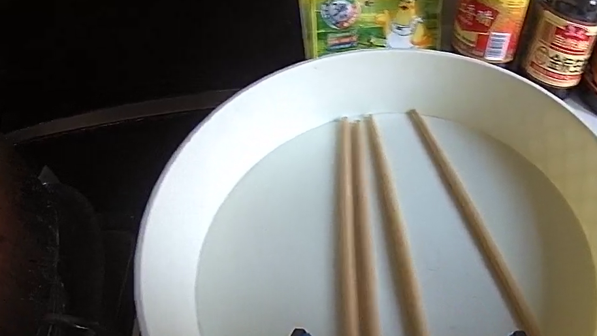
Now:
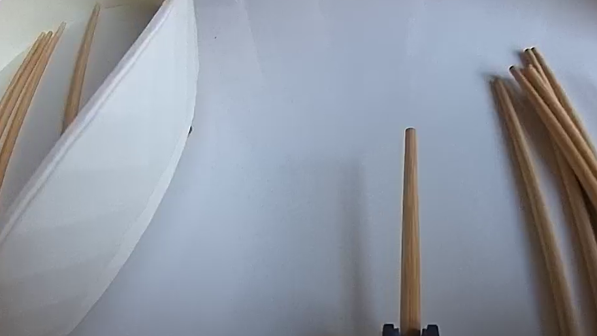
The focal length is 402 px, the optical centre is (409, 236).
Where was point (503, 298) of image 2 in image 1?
out of view
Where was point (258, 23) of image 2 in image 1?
hidden
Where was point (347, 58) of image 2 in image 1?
out of view
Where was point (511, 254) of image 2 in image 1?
out of view
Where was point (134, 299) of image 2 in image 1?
out of view
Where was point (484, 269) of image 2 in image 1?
out of view
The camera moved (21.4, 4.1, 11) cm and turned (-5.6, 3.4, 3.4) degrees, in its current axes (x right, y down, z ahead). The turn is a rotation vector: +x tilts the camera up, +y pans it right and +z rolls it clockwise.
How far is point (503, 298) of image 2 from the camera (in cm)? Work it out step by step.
Match in image 1: out of view, so can't triangulate
Depth ≈ 15.7 cm
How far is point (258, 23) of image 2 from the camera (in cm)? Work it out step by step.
Match in image 1: hidden, so can't triangulate
Depth ≈ 22.5 cm
